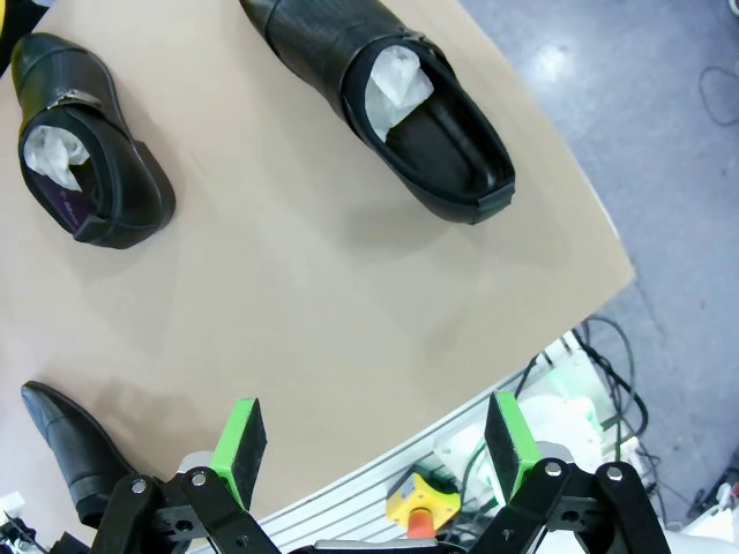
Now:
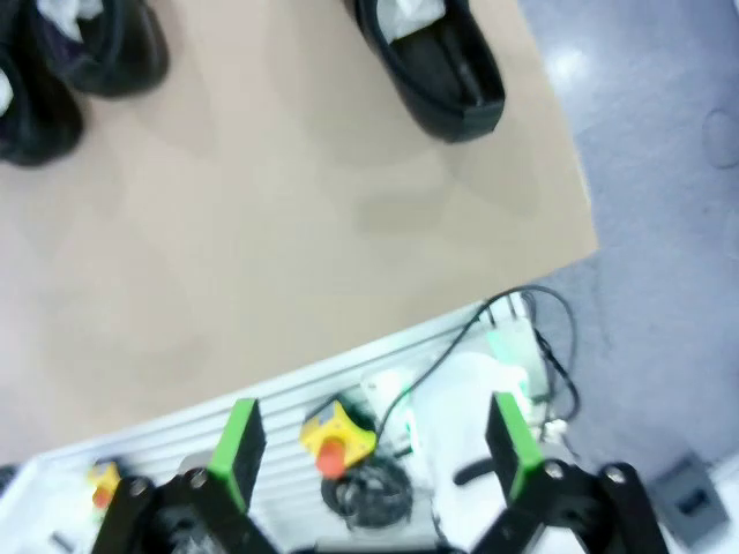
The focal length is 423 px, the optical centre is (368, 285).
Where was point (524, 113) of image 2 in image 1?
[534, 163]
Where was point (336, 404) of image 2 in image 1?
[415, 476]
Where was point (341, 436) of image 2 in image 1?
[426, 505]
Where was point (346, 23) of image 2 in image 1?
[337, 119]
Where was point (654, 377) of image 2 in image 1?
[715, 352]
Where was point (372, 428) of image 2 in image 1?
[454, 490]
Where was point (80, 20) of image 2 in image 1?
[72, 167]
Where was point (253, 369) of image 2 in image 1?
[328, 469]
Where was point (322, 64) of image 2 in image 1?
[324, 167]
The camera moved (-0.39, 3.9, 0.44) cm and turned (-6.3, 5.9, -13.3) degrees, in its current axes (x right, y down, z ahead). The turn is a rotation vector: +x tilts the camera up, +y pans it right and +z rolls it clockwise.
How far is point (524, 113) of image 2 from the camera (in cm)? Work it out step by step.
Same point in image 1: (534, 163)
Lens distortion: too large to triangulate
Depth ≈ 31.4 cm
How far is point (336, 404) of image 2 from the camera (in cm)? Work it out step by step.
Same point in image 1: (415, 476)
Lens distortion: too large to triangulate
Depth ≈ 54.3 cm
